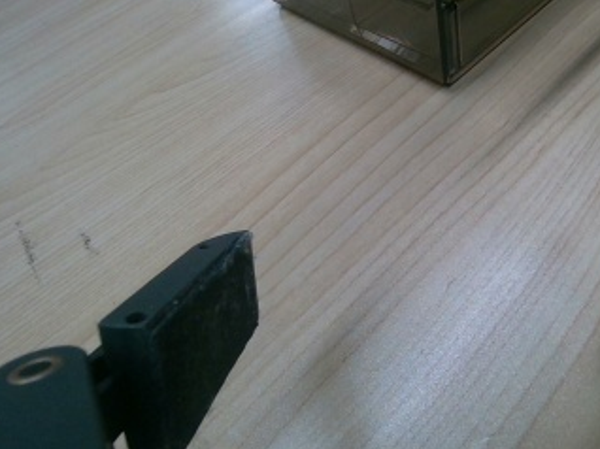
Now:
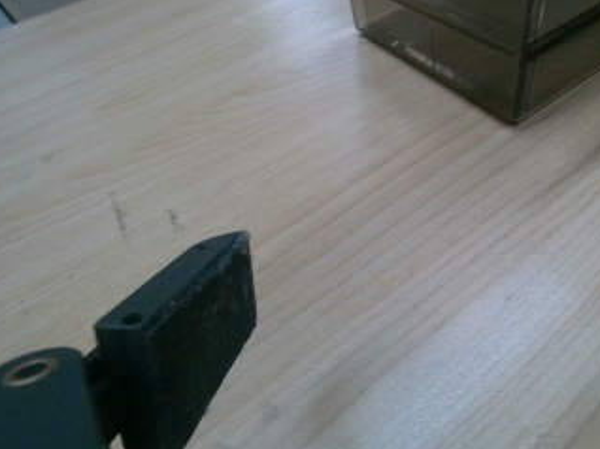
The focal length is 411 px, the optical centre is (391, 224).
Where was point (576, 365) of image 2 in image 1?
[527, 348]
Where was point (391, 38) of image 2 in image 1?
[311, 7]
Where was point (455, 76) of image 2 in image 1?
[381, 40]
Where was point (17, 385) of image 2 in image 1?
on the gripper
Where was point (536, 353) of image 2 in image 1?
[483, 341]
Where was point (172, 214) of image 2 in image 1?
[85, 237]
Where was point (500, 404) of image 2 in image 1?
[447, 404]
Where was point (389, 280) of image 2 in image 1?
[321, 279]
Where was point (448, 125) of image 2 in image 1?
[377, 96]
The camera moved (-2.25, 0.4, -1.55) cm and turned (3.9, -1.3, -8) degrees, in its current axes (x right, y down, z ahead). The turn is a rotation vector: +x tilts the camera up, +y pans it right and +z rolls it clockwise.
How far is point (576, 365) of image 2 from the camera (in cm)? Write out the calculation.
In image 1: (527, 348)
Lens distortion: small
Corrected for the turn = (527, 348) rotated by (-3.9, 1.3, 8) degrees = (520, 399)
Disparity in x = 520 - 576 = -56 px
Pixels from centre = 520 - 391 = 129 px
Depth = (focal length * move right - pixels from centre * move ahead) / disparity = (411 * (-2.25) - 129 * (-1.55)) / (-56) = (-924.75 - (-199.95)) / (-56) = -724.8 / (-56) = 12.9 cm
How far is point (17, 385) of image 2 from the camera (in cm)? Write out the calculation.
In image 1: it moves with the camera, so can't triangulate
Depth by eye ≈ 5.5 cm
